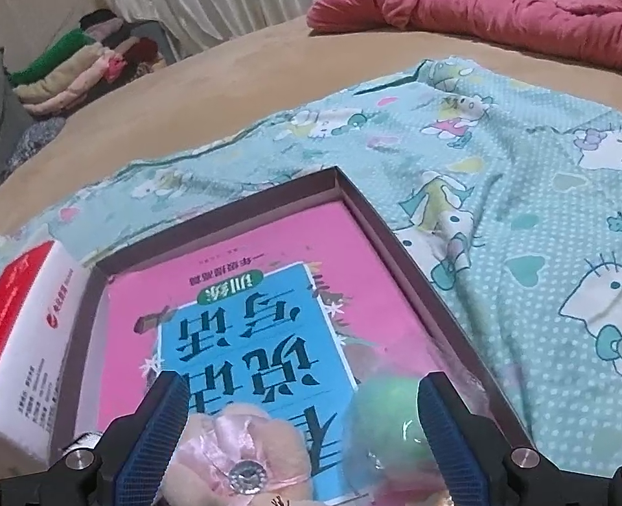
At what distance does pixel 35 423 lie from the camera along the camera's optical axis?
0.172 meters

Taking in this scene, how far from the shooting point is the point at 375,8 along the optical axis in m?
0.838

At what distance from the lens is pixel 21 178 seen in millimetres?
905

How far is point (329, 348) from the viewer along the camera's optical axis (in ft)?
0.720

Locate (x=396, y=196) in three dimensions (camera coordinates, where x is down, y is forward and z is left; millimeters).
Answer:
(-46, 318, -69)

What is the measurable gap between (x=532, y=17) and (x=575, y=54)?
102mm

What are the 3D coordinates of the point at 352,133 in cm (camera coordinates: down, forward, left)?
(-13.5, 43.8, -4.7)

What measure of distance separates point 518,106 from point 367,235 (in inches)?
9.80

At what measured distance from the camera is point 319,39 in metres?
0.962

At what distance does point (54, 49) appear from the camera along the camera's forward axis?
1.451 metres

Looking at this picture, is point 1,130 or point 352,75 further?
point 1,130

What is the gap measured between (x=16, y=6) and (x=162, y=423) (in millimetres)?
3168

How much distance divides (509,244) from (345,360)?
131 millimetres

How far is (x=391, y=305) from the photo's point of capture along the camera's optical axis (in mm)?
231

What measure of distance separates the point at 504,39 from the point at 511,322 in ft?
2.003

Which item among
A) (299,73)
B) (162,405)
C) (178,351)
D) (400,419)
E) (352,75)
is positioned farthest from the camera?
(299,73)

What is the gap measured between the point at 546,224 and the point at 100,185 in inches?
23.76

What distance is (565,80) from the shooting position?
1.399 ft

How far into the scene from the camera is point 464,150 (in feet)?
1.118

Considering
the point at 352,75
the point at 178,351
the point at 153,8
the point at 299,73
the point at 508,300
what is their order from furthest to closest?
the point at 153,8, the point at 299,73, the point at 352,75, the point at 178,351, the point at 508,300

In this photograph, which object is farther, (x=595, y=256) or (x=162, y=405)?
(x=595, y=256)

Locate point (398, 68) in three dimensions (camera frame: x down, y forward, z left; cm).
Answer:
(-30.4, 59.8, -14.4)

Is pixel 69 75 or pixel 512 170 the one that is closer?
pixel 512 170
